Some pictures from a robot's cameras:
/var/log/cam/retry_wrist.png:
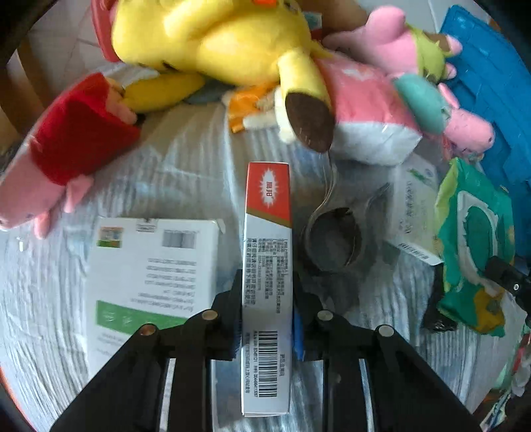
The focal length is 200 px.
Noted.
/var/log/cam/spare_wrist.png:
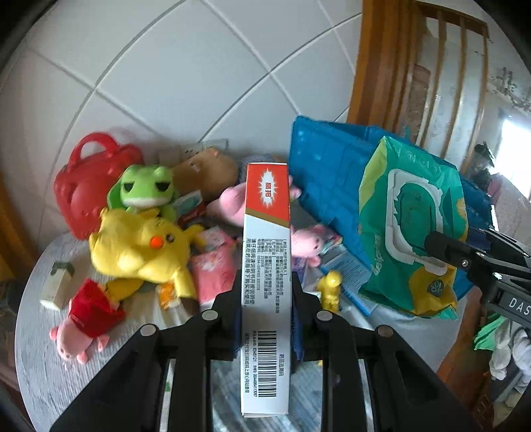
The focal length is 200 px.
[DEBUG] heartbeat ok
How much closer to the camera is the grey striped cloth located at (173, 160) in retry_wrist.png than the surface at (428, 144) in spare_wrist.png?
102.9cm

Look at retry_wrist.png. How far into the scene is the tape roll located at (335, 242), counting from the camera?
Roughly 14.9cm

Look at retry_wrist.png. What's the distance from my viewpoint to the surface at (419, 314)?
Roughly 13.1cm

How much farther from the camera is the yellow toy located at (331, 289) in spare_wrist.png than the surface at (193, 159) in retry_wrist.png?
22.1cm

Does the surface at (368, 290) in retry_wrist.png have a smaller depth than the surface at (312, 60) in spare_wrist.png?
Yes

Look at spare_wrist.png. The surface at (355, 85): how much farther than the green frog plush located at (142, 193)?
Roughly 33.3cm

